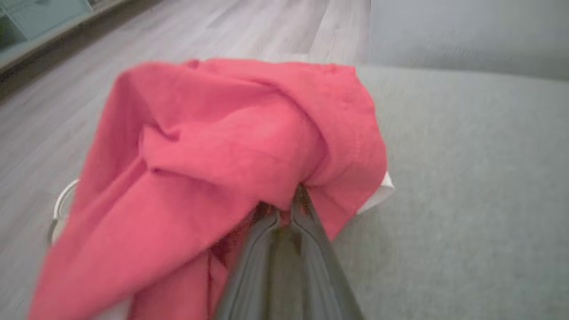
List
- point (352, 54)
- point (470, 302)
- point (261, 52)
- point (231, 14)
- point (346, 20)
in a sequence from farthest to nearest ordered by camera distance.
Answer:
point (231, 14) > point (346, 20) > point (261, 52) > point (352, 54) > point (470, 302)

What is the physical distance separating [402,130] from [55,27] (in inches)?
76.86

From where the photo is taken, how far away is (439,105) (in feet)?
0.56

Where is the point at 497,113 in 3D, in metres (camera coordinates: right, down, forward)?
(0.159, -0.042, 0.156)

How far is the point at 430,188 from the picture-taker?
0.417 feet

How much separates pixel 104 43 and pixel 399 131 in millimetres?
1905

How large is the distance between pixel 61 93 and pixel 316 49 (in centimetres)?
130.0

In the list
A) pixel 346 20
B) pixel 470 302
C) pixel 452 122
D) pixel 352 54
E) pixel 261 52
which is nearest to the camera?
pixel 470 302

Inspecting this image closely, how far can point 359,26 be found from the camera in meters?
1.09

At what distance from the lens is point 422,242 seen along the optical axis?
111mm

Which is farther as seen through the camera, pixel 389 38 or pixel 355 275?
pixel 389 38

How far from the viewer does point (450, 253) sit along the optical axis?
0.347 feet

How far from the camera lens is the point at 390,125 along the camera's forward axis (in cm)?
16.2

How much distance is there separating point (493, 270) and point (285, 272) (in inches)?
3.95

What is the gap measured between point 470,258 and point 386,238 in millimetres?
40

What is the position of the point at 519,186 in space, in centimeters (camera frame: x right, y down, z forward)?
(13.6, 1.0, 11.9)

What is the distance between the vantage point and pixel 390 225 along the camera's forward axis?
118 millimetres

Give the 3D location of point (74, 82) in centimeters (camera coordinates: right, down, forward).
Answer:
(-110.6, -45.8, 108.9)

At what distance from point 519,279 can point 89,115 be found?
1.28 metres

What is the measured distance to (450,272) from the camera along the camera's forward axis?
101 millimetres

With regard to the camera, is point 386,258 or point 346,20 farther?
point 346,20

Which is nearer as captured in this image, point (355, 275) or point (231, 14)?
point (355, 275)

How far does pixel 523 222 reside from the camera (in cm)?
10.8
